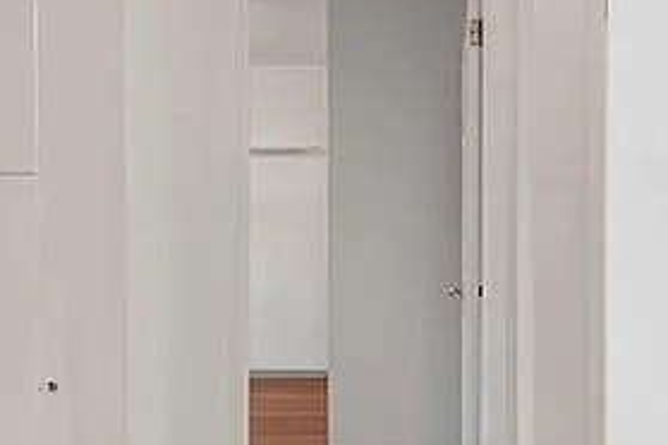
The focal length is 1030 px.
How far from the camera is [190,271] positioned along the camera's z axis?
2574 millimetres

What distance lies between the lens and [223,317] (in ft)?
10.1

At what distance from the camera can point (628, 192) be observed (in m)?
4.40

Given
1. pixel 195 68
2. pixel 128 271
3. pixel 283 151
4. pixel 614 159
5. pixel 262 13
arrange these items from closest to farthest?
pixel 128 271 < pixel 195 68 < pixel 614 159 < pixel 262 13 < pixel 283 151

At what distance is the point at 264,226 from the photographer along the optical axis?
26.8 ft

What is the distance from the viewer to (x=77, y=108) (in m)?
1.92

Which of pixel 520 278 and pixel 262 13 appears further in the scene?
pixel 262 13

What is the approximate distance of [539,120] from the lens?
2.71 m

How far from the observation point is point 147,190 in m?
2.14

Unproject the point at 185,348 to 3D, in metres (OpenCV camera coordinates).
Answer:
(-0.36, 0.31, 2.52)

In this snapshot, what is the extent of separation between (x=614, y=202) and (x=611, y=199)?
0.05 feet

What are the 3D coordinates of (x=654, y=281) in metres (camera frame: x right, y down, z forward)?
(1.40, 0.26, 4.41)

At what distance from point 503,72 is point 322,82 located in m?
5.06

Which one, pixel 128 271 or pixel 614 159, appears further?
pixel 614 159

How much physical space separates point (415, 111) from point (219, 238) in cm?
240

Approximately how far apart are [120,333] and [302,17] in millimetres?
4778

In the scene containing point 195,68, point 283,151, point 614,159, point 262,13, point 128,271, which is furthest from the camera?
point 283,151

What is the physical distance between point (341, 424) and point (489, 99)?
2.48 meters

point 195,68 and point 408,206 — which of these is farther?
point 408,206

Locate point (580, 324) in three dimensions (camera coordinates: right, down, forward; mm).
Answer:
(652, 269, 2678)

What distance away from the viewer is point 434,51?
5.19 m

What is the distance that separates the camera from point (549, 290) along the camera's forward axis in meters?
2.69

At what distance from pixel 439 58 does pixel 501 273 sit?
2.29 m
